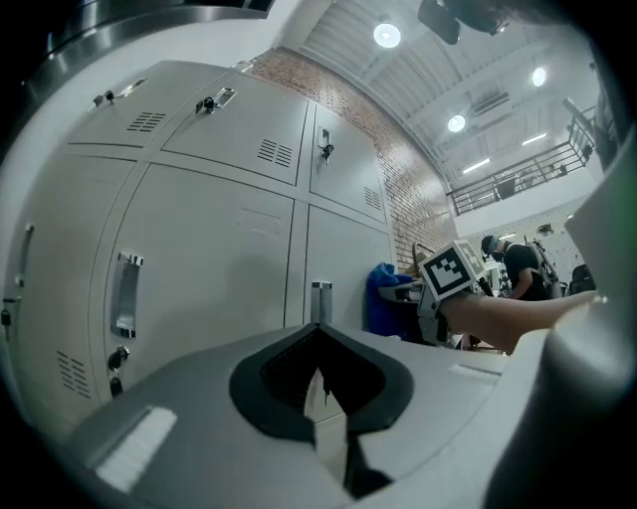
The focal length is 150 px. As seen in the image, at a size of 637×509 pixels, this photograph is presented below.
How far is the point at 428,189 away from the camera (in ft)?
9.49

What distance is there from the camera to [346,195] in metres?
0.36

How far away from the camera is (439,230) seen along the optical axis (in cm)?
269.5

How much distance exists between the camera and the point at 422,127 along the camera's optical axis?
317.5cm

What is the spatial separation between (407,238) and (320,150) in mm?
1774

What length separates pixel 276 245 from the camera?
23.4 centimetres

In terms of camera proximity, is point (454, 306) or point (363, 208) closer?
point (454, 306)

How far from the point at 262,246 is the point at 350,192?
26.7 cm

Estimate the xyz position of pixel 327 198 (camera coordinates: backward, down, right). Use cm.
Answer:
(-31.9, -12.0, 2.0)

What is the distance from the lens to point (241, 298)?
7.43 inches

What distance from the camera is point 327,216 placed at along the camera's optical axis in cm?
30.6

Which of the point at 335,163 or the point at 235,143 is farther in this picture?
the point at 335,163

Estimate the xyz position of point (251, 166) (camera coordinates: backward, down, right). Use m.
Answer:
(-0.239, -0.158, -0.123)

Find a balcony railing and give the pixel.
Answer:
[517,179]

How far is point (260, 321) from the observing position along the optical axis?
0.637ft

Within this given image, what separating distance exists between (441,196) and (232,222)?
527.2 centimetres

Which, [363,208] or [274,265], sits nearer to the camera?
[274,265]

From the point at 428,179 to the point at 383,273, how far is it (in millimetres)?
4379
